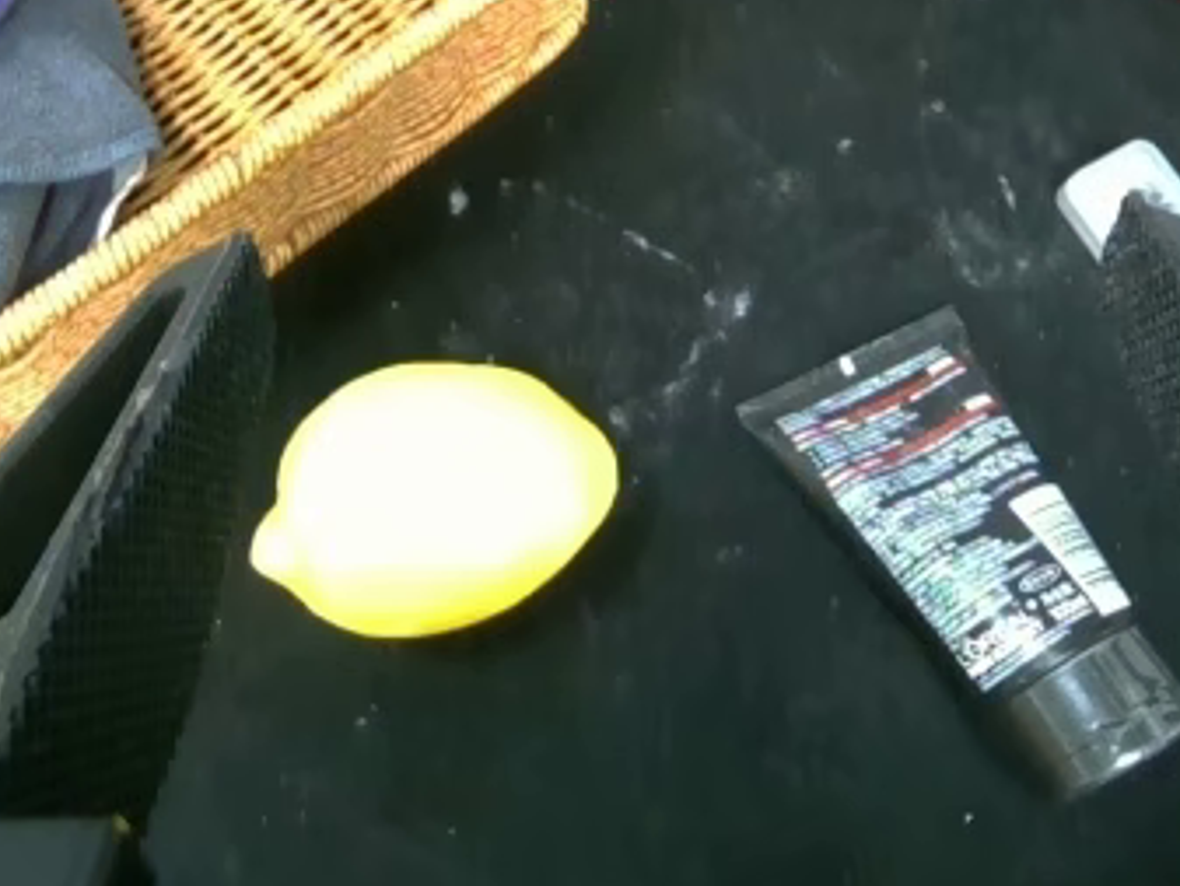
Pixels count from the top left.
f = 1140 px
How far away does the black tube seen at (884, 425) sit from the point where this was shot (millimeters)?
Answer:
321 mm.
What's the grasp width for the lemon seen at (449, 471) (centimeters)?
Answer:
Best guess: 6.7 cm.
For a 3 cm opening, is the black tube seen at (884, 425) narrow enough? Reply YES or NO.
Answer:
NO
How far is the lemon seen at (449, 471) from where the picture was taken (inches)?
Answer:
Estimated at 10.3 in.
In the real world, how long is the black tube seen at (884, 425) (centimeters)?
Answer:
around 12.8 cm
